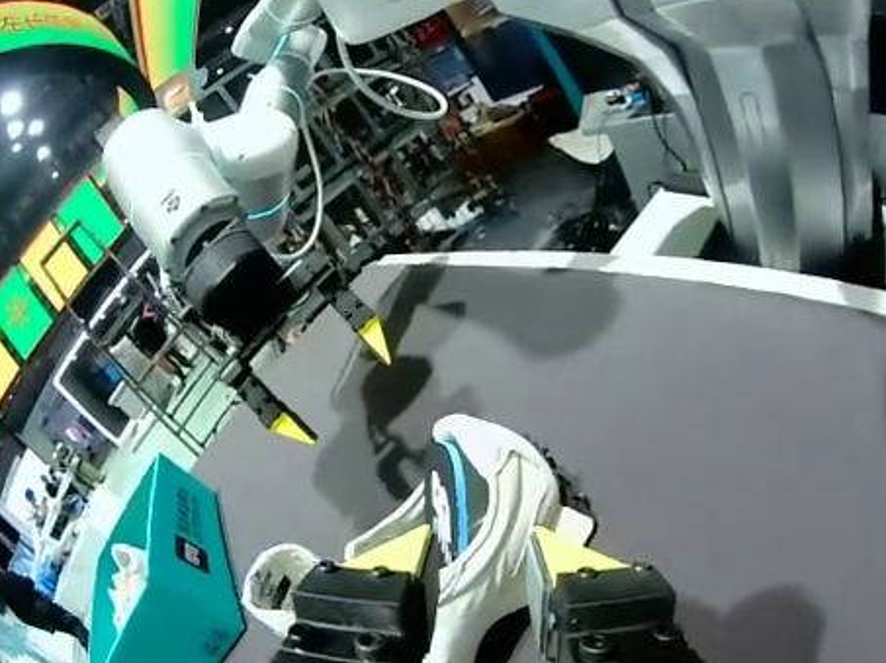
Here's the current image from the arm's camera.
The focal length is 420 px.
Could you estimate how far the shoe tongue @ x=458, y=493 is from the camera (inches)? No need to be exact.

Along the camera's viewing axis, the shoe tongue @ x=458, y=493 is 9 in out.

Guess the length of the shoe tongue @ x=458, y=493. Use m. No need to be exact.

The true length of the shoe tongue @ x=458, y=493, not its pixel size, is 0.07 m.

